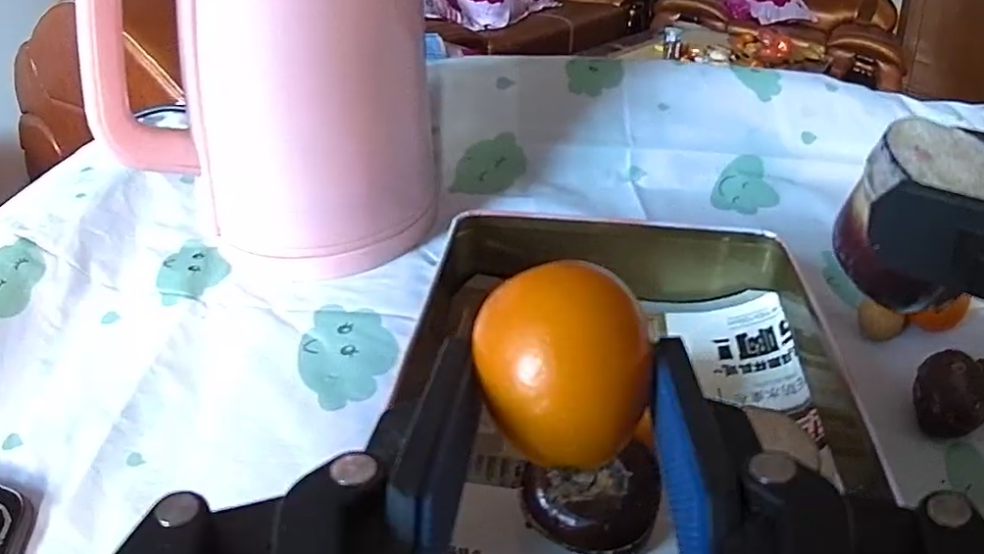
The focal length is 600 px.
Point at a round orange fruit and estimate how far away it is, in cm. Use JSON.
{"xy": [562, 349], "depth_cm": 10.0}
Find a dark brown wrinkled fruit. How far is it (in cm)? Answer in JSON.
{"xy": [954, 398], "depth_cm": 20.1}
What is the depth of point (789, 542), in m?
0.062
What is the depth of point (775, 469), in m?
0.076
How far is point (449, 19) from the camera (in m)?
2.390
